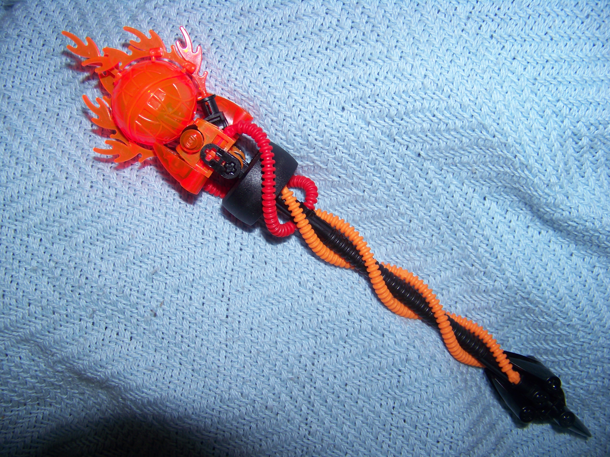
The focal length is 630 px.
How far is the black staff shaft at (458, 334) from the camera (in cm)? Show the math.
Edge pixels: (286, 192), (586, 436)
Physical size ≈ 14.8 cm
Size in the image = sqrt((586 - 286)^2 + (436 - 192)^2) = 387 px
Distance from the camera = focal length * physical size / size in the image = 630 * 14.8 / 387 = 24.1 cm
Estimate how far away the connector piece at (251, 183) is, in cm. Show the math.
Edge pixels: (285, 150), (235, 217)
Physical size ≈ 3.1 cm
Size in the image = sqrt((285 - 235)^2 + (217 - 150)^2) = 84 px
Distance from the camera = focal length * physical size / size in the image = 630 * 3.1 / 84 = 23.2 cm
